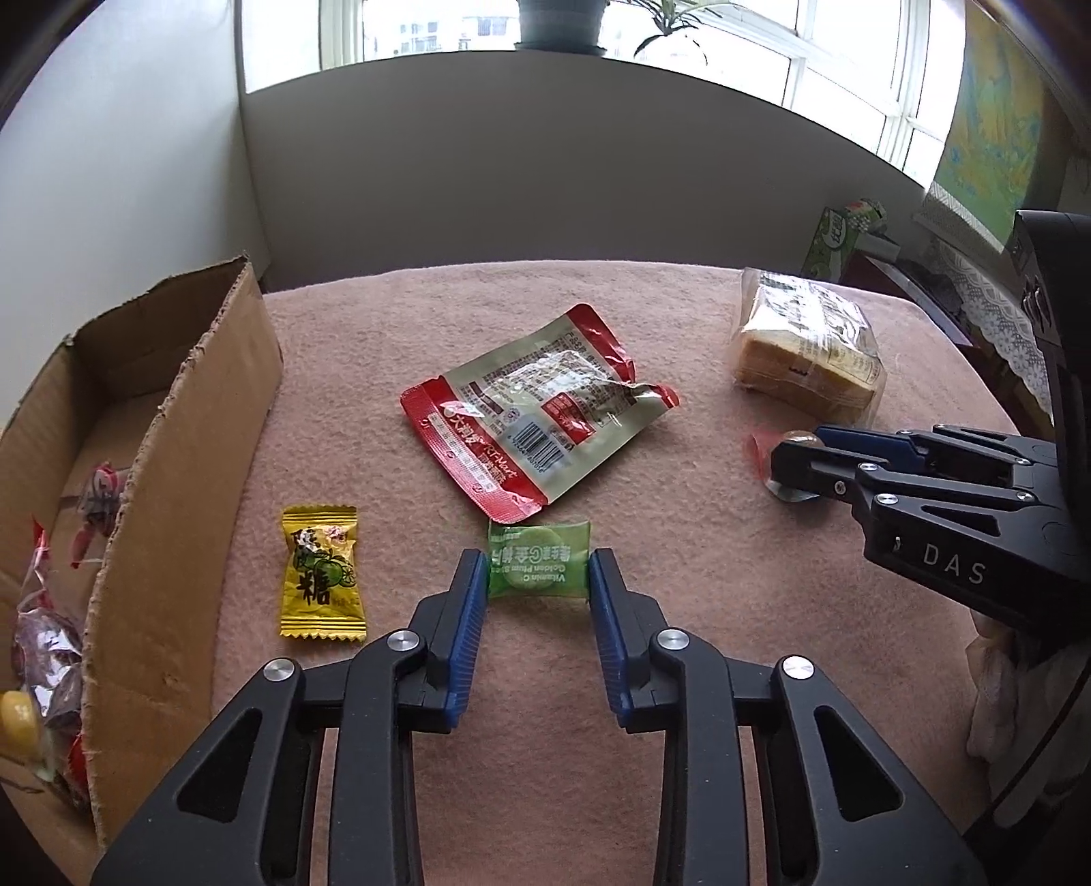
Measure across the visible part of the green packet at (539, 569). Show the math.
Physical size: about 2.1 cm
Edges: (539, 525), (539, 595)
Size in the image = 595 - 525 = 70 px
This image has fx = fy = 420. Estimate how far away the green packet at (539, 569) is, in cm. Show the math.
Distance from the camera = focal length * physical size / size in the image = 420 * 2.1 / 70 = 12.6 cm
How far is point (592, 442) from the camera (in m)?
0.16
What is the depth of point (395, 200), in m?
0.55
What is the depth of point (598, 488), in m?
0.15
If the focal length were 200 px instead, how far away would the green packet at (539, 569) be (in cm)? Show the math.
Distance from the camera = focal length * physical size / size in the image = 200 * 2.1 / 70 = 6.0 cm
